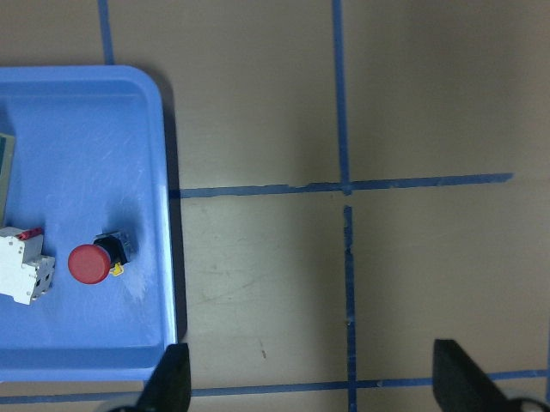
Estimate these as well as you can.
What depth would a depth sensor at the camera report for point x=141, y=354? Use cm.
42.2 centimeters.
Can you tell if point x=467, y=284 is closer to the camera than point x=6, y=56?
No.
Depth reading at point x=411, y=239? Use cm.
41.6 centimeters.
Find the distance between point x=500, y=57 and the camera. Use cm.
38.2 centimeters.
